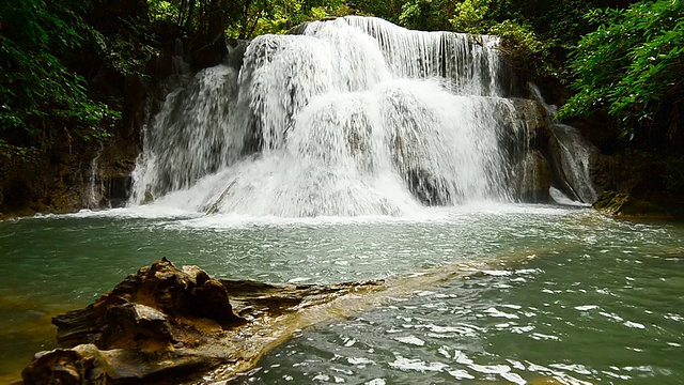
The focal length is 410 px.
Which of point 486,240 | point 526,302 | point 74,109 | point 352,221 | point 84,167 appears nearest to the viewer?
point 526,302

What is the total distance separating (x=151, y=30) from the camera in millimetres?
15141

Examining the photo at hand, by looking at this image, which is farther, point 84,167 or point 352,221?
point 84,167

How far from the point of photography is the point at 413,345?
275 cm

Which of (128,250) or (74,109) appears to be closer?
(74,109)

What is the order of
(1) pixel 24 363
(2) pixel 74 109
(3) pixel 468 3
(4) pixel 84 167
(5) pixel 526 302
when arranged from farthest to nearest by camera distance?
(3) pixel 468 3
(4) pixel 84 167
(2) pixel 74 109
(5) pixel 526 302
(1) pixel 24 363

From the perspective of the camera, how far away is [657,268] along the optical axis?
4844 mm

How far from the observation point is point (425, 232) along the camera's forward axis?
7.44 m

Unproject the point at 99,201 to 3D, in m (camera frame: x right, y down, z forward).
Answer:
(-7.06, 0.26, 11.89)

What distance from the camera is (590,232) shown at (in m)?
7.43

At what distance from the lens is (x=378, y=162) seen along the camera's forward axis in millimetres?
12047

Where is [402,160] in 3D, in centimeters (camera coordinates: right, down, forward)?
(180, -94, 1216)

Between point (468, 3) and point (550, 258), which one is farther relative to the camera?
point (468, 3)

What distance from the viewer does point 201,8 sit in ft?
50.9

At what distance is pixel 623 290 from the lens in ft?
13.1

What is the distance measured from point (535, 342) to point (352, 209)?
7107mm

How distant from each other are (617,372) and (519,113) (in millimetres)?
12728

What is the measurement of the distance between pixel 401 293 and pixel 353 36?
14158mm

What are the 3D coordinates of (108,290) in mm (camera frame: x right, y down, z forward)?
(-2357, 987, 4117)

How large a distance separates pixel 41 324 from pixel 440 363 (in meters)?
2.99

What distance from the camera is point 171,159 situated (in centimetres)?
1341

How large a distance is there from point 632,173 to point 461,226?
31.2 ft

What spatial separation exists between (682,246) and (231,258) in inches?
267
